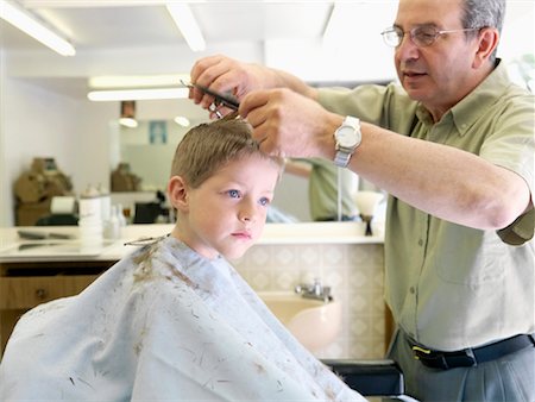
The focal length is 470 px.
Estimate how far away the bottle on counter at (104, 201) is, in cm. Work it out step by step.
Edge pixels: (99, 183), (105, 223)
Physical size ≈ 20.4 cm
Size in pixels = √((105 - 99)² + (223 - 183)²) = 40 px
Distance from the camera = focal length × physical size / size in pixels = 470 × 20.4 / 40 = 239.7 cm
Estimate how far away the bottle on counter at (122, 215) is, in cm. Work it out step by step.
Edge pixels: (117, 203), (124, 226)
Physical size ≈ 12.0 cm
Size in pixels = √((124 - 117)² + (226 - 203)²) = 24 px
Distance from the camera = focal length × physical size / size in pixels = 470 × 12.0 / 24 = 235.0 cm
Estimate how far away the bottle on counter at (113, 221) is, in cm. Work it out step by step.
Edge pixels: (114, 205), (111, 240)
Physical size ≈ 17.3 cm
Size in pixels = √((114 - 111)² + (240 - 205)²) = 35 px
Distance from the camera = focal length × physical size / size in pixels = 470 × 17.3 / 35 = 232.3 cm
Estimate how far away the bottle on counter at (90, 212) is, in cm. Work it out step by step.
Edge pixels: (88, 186), (92, 247)
Physical size ≈ 30.3 cm
Size in pixels = √((92 - 88)² + (247 - 186)²) = 61 px
Distance from the camera = focal length × physical size / size in pixels = 470 × 30.3 / 61 = 233.5 cm
